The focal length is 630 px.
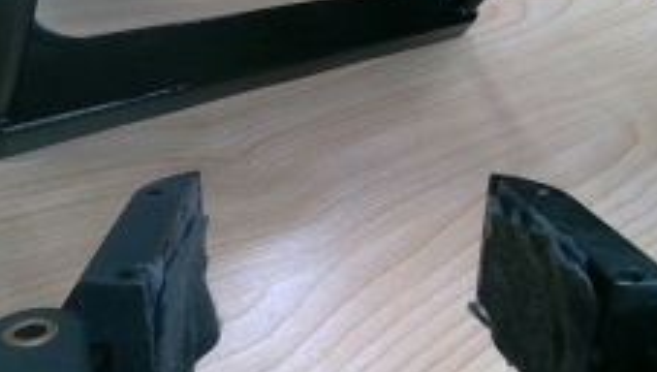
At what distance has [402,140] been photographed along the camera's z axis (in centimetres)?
27.5

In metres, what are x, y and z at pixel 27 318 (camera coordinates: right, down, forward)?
(-0.035, 0.015, 0.070)

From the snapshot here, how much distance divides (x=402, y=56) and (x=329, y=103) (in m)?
0.063

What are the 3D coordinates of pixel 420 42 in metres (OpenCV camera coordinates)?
(0.044, -0.070, 0.316)

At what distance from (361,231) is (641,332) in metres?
0.161

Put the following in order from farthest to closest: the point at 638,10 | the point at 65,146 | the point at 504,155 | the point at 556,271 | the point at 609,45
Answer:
the point at 638,10 → the point at 609,45 → the point at 504,155 → the point at 65,146 → the point at 556,271

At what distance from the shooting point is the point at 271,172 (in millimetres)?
228

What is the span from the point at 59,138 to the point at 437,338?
145mm

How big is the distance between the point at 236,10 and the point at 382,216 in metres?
0.106

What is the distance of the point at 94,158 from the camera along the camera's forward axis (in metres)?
0.194

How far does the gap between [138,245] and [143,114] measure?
13.9cm

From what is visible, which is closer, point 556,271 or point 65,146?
point 556,271

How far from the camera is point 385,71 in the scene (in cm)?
29.6

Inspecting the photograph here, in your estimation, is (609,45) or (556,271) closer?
(556,271)

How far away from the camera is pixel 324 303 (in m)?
0.209

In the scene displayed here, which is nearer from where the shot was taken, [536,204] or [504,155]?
[536,204]

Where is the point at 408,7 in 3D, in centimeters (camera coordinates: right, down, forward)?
(3.8, -8.6, 31.4)

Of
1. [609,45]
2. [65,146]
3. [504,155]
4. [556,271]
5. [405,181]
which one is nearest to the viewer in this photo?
[556,271]

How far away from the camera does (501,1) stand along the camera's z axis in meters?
0.394

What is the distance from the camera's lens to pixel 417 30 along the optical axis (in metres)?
0.306

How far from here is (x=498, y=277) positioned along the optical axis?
0.340 ft

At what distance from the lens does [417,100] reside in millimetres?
296

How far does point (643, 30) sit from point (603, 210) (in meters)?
0.223
